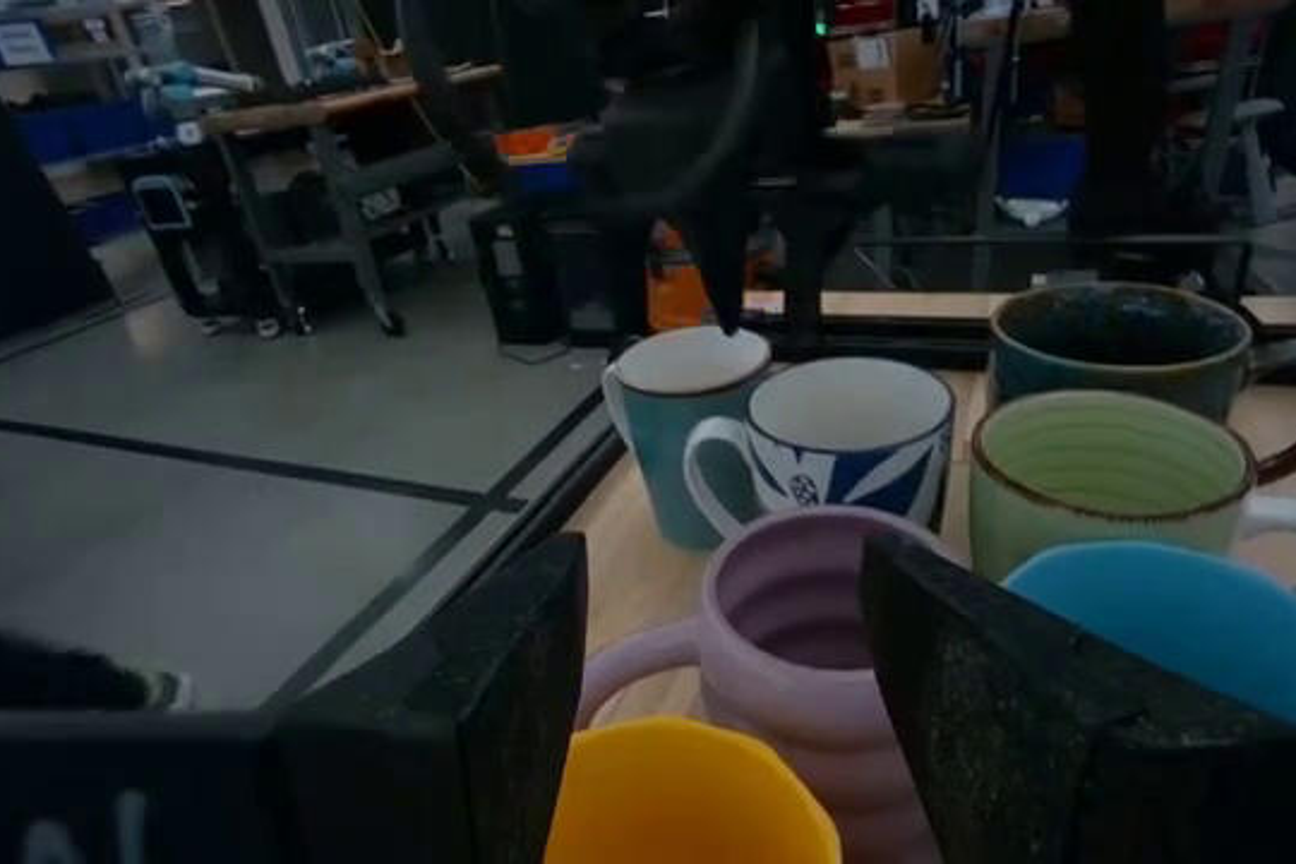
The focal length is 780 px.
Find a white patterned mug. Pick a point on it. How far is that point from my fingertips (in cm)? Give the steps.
Where the fingertips would meet: at (739, 575), depth ≈ 11.0 cm
White patterned mug: at (862, 394), depth ≈ 31.6 cm
Forward = object depth - fingertip depth = 31.6 - 11.0 = 20.6 cm
Right of the fingertips ≈ 6.9 cm
Down from the fingertips ≈ -3.7 cm
Distance = sqrt(forward^2 + right^2 + down^2) = sqrt(20.6^2 + 6.9^2 + (-3.7)^2) = 22.0 cm
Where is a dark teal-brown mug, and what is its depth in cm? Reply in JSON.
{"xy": [1146, 339], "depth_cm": 35.5}
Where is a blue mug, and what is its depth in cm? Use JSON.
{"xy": [1177, 603], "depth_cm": 22.8}
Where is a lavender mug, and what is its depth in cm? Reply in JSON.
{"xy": [766, 608], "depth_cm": 26.3}
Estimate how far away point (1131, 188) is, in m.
0.53
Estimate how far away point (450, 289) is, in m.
3.81
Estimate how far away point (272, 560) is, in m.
2.03
